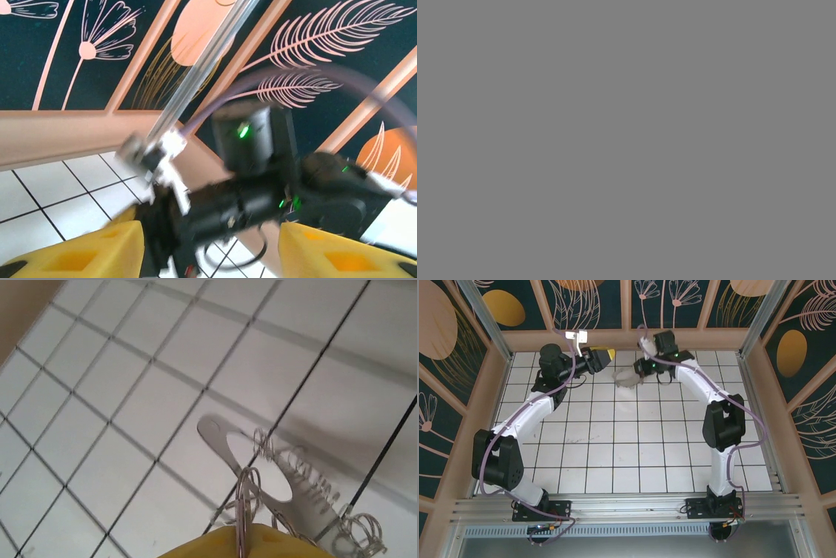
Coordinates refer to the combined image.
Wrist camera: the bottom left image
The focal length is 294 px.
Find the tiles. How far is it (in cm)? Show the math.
Pixel: (112, 386)
Edge pixels: (92, 405), (129, 351)
Apparent span = sqrt((129 - 92)**2 + (405 - 351)**2) = 65 px
Physical span ~ 9.0 cm
Depth = focal length * physical span / apparent span = 294 * 9.0 / 65 = 40.7 cm
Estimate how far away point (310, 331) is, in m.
0.318
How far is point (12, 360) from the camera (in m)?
0.516
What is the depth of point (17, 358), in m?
0.512
